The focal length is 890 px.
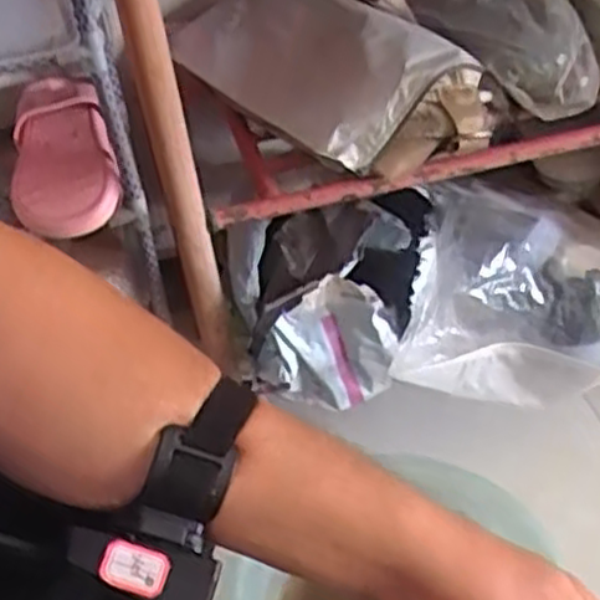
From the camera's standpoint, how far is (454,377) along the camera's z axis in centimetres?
87.0

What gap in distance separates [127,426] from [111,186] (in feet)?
1.39

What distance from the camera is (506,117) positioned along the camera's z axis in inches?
34.78

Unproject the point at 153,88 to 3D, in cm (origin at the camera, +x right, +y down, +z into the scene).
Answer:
(-11.3, -16.2, 70.3)

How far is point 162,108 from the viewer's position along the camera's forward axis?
71.0cm

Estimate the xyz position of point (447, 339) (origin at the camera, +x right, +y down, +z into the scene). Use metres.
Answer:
(0.140, 0.038, 0.848)

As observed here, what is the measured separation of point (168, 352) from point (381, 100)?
1.476 ft

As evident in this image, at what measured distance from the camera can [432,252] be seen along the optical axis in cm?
84.4

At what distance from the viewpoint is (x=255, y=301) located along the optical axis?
89.0 centimetres

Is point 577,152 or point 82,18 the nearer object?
point 82,18

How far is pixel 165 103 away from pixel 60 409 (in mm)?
379

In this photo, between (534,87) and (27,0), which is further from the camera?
(534,87)

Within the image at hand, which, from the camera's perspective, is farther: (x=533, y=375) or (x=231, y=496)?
(x=533, y=375)

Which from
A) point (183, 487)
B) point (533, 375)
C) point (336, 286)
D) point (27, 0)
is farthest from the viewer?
point (533, 375)

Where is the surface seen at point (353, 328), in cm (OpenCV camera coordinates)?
(5.0, 2.7, 84.5)

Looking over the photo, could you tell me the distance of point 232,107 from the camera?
0.90 m

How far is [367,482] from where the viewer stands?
399mm

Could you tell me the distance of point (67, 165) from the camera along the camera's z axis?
0.82 meters

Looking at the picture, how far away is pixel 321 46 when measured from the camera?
859 millimetres

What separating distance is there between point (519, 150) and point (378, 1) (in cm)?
20.4

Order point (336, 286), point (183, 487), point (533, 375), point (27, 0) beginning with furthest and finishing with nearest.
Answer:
point (533, 375)
point (336, 286)
point (27, 0)
point (183, 487)

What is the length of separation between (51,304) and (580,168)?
2.182 ft

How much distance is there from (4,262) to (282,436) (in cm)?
14.3
